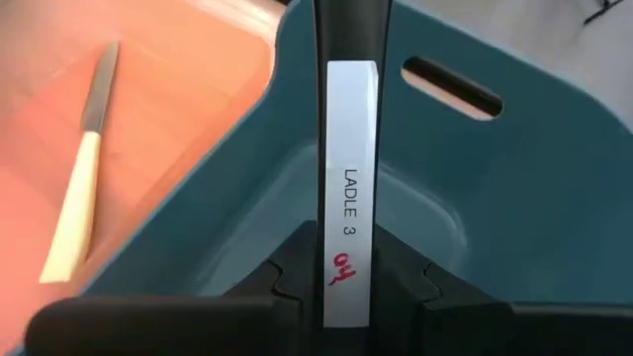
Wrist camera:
farther from camera: point (299, 90) or point (572, 252)?
point (299, 90)
How far is point (412, 181) to point (572, 252)? Don't use digits.
ten centimetres
Could you estimate how much farther point (197, 55) is from the camera than point (581, 131)? Don't use digits.
fifteen centimetres
Is point (412, 181) further back in the scene than point (518, 222)? Return a boolean.
true
Where along the depth axis is point (223, 53), counting from the camera? Don't use digits.
thirty centimetres
